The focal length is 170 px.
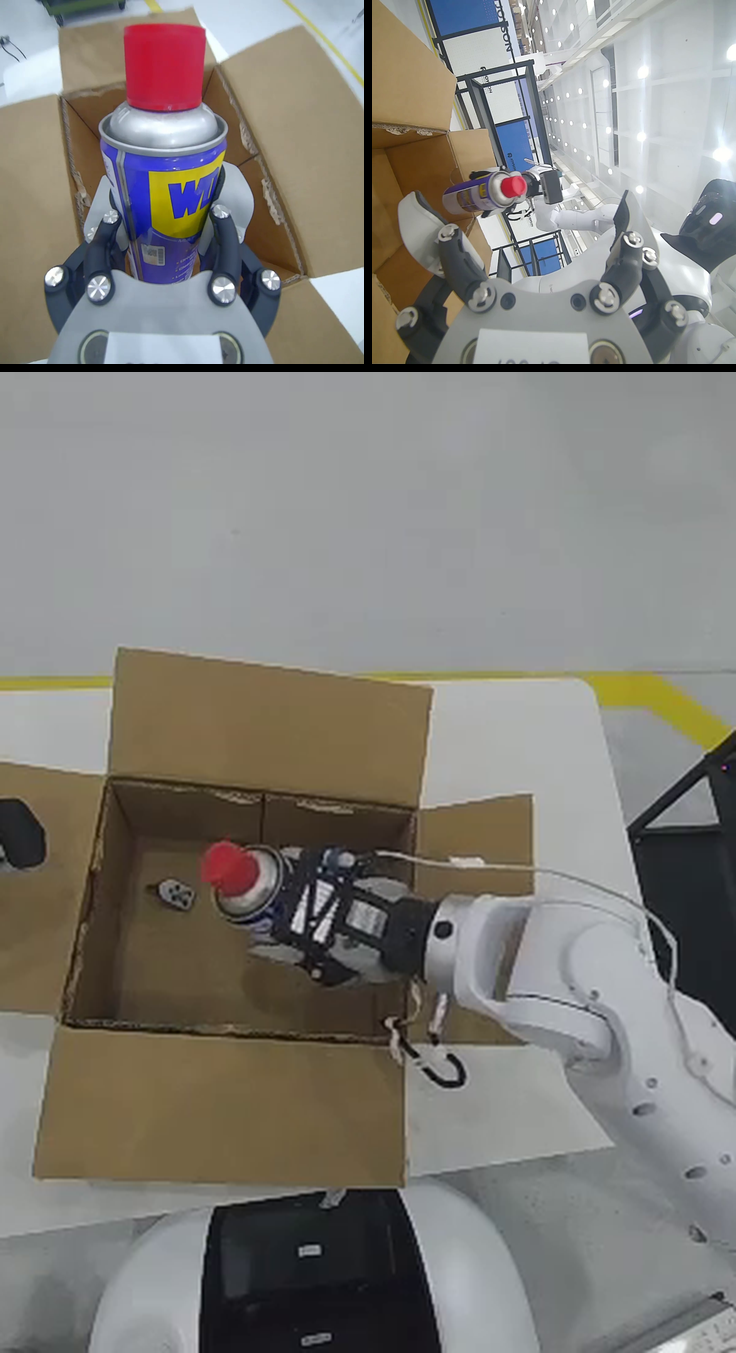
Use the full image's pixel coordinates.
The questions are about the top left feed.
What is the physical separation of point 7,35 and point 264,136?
211.2 cm

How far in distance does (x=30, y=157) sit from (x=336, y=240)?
1.202 ft

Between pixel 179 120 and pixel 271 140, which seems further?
pixel 271 140

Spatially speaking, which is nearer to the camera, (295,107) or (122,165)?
(122,165)

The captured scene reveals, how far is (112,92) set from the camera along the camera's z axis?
22.2 centimetres

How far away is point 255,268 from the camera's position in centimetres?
8.0

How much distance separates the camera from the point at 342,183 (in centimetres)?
18.5

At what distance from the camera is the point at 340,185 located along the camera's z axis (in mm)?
185

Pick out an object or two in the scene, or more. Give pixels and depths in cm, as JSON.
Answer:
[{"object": "can", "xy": [163, 155], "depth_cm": 6.3}, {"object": "box", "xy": [297, 138], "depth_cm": 20.1}]

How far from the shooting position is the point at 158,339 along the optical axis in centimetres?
4.6

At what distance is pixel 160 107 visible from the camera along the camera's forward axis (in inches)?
2.52

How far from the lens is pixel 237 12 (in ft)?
5.005

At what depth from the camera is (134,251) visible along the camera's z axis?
4.24 inches

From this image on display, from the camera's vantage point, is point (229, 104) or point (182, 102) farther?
point (229, 104)

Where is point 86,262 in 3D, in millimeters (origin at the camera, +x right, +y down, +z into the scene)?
(-40, 34, 65)

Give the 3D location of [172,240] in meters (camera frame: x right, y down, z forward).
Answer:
(-0.006, 0.033, 0.094)

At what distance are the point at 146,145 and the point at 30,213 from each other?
188 millimetres

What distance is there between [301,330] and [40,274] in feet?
0.870
